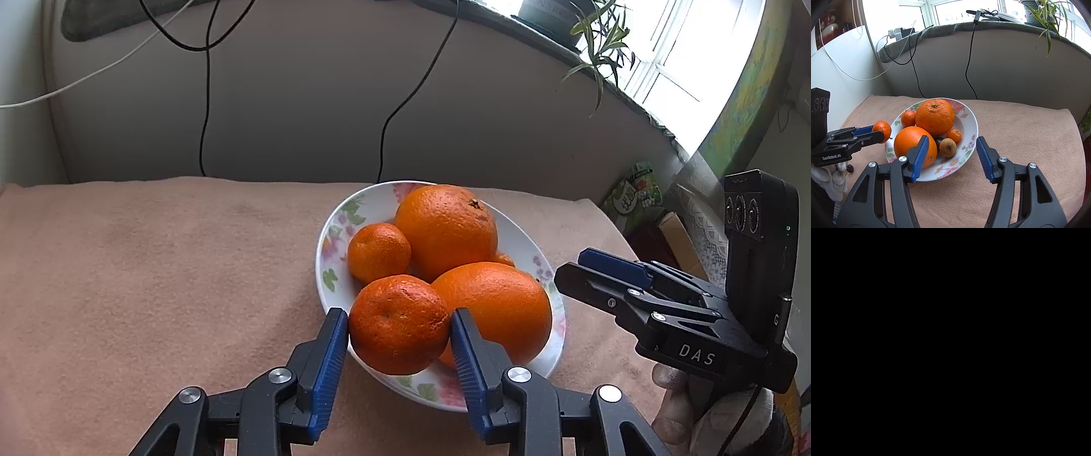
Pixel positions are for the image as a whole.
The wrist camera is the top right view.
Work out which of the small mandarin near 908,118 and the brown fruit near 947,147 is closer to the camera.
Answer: The brown fruit.
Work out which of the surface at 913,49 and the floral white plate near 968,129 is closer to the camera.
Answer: The floral white plate near 968,129.
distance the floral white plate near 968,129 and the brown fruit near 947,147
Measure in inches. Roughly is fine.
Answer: 2 in.
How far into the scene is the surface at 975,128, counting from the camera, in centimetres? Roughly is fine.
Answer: 17 cm.
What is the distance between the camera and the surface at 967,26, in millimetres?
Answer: 252 mm.
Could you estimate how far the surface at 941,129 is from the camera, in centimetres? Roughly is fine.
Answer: 18 cm.
